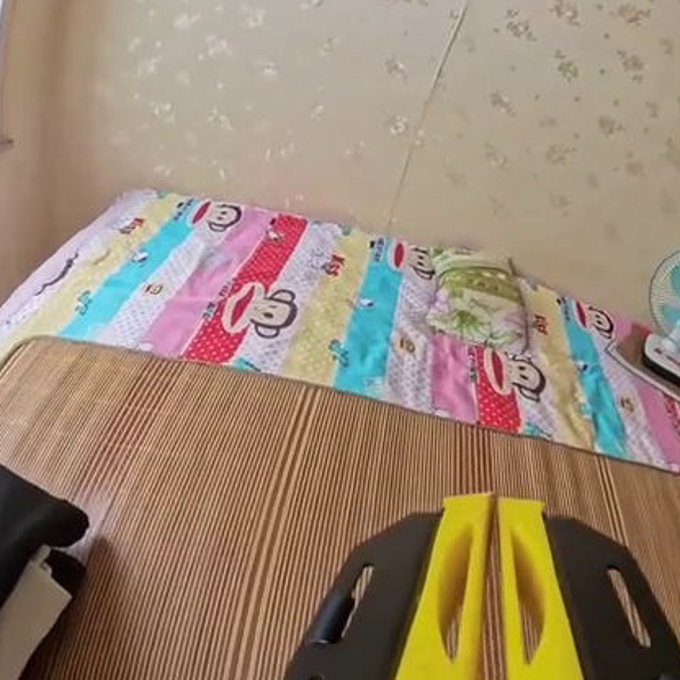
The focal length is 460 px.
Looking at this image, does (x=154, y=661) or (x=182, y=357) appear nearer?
(x=154, y=661)

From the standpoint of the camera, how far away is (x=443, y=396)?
1.187m

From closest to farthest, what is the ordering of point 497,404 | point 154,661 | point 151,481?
point 154,661, point 151,481, point 497,404

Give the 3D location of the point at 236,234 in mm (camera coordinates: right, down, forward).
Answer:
(-382, -388, 1734)

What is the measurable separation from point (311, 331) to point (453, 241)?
81.6cm

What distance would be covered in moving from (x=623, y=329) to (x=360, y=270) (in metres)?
1.116

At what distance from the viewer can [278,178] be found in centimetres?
186.4

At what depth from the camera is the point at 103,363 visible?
112.0cm

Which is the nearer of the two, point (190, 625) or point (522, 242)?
point (190, 625)

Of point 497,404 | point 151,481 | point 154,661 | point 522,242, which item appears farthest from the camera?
point 522,242

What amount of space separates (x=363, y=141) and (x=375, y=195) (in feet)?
0.698

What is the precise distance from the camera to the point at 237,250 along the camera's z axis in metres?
1.636

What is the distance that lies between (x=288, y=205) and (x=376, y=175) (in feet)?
1.189

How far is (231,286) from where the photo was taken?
1.453 metres

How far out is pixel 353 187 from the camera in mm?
1825

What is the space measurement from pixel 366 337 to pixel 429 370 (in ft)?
0.662

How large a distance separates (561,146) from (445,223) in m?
0.524

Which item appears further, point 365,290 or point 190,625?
point 365,290

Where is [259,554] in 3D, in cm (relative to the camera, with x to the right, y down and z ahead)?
(-15.9, 35.7, 76.0)

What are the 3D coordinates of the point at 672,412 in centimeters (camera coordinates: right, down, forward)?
(114.3, 18.5, 131.3)

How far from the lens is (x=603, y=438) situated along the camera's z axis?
1145 mm

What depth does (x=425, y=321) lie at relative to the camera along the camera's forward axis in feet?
4.820

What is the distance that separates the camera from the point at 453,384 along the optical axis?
4.042ft
